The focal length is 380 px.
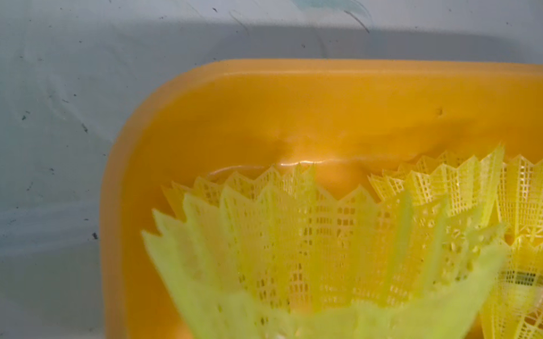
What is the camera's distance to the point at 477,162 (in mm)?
153

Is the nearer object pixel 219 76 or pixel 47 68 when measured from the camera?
pixel 219 76

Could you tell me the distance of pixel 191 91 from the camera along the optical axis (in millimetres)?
137

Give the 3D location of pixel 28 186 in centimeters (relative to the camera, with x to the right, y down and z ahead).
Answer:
(-10.5, 0.8, 18.4)

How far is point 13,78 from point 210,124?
103mm

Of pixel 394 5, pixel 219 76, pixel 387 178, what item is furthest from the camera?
pixel 394 5

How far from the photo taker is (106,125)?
7.75 inches

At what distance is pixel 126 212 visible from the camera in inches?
4.96

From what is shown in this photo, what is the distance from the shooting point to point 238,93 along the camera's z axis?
0.148 metres

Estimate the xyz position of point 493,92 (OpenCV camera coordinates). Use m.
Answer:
(0.100, -0.032, 0.165)

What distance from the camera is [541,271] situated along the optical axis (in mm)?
168

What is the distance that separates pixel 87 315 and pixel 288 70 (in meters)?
0.129

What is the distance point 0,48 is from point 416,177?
0.196 meters

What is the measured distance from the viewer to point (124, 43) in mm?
210

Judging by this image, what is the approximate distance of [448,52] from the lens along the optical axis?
0.806 ft

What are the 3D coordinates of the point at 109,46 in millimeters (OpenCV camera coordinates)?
(-77, -55, 208)

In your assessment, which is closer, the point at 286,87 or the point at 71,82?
the point at 286,87

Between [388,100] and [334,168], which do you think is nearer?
[388,100]

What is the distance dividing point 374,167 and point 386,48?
0.253 ft

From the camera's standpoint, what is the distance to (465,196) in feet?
0.518

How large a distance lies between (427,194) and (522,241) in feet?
0.196

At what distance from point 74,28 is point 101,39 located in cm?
1.2

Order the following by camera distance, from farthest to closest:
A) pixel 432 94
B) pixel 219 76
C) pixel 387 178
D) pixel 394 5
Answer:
pixel 394 5 > pixel 387 178 > pixel 432 94 > pixel 219 76
